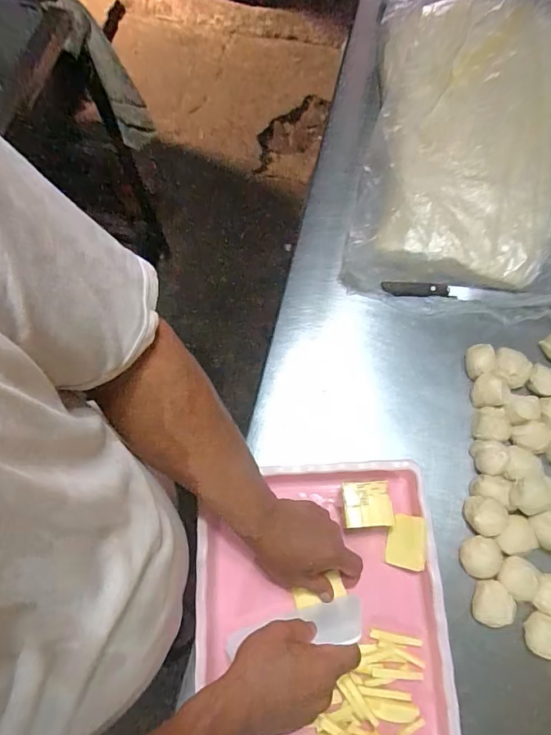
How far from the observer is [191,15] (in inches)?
84.58

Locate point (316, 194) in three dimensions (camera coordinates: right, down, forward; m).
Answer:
(0.068, -0.265, 0.708)

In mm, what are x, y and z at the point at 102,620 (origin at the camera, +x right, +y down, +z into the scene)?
(-111, 165, 268)

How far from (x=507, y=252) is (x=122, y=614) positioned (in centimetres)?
61.6

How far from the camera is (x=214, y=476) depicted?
1.270 ft

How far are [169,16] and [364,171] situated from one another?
2085 millimetres

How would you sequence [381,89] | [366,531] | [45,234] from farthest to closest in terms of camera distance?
[381,89]
[366,531]
[45,234]

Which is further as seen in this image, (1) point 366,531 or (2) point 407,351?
(2) point 407,351

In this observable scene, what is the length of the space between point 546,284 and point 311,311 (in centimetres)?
32.9

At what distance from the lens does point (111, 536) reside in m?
0.274

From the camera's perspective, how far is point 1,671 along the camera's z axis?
214 mm

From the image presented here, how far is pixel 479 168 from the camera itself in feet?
2.063

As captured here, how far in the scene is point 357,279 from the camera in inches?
24.12

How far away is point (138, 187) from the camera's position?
4.284 ft

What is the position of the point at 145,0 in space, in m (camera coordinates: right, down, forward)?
(-0.600, -1.704, 2.284)

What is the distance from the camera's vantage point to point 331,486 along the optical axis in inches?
20.86

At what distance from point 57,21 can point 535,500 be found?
115.4cm

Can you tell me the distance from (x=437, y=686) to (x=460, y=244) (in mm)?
548

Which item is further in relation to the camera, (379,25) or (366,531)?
(379,25)

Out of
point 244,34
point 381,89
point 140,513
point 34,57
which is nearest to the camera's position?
point 140,513

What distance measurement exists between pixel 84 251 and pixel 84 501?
14.3 centimetres

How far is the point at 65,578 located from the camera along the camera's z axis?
24.2 centimetres
